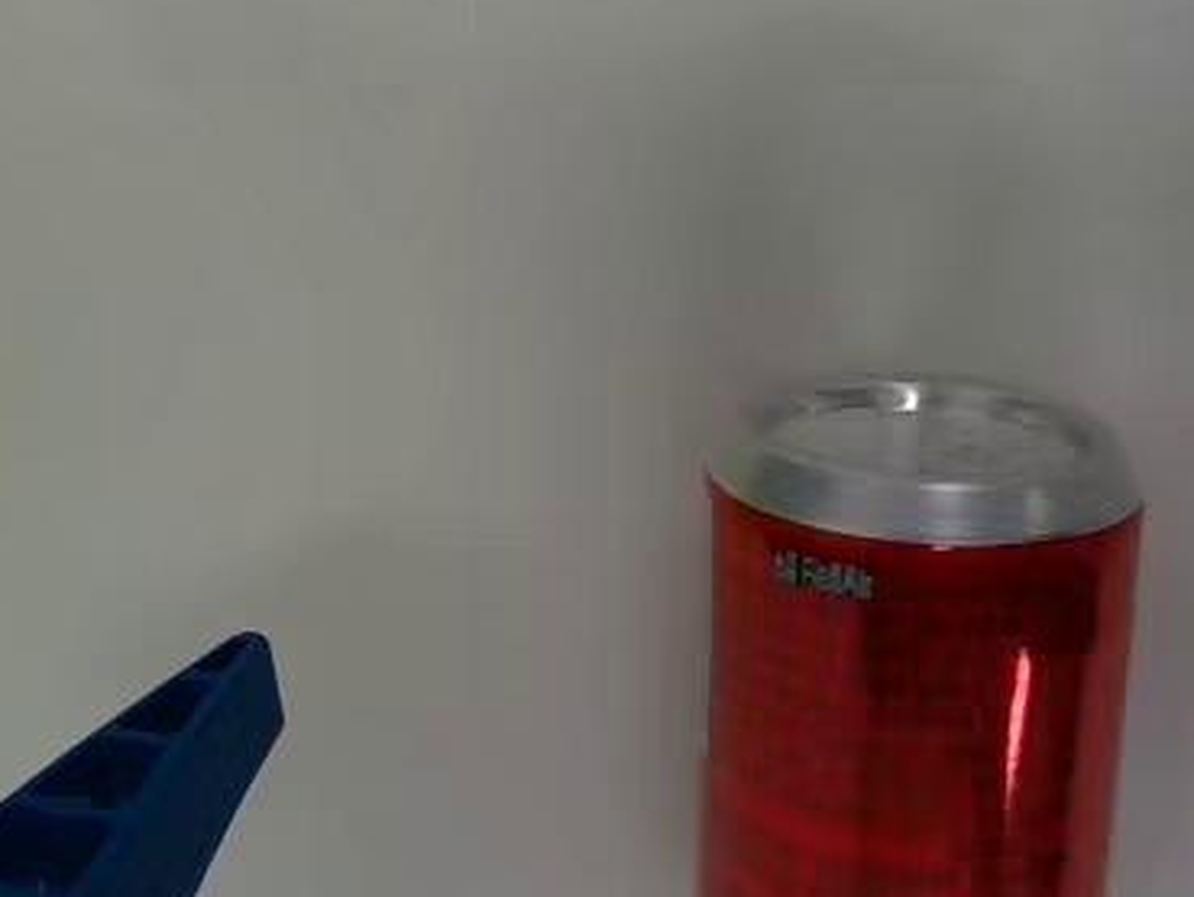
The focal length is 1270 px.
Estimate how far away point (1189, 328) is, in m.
0.168
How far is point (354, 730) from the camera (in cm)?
20.7
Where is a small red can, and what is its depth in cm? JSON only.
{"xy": [917, 843], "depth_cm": 13.9}
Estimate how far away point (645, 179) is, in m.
0.181
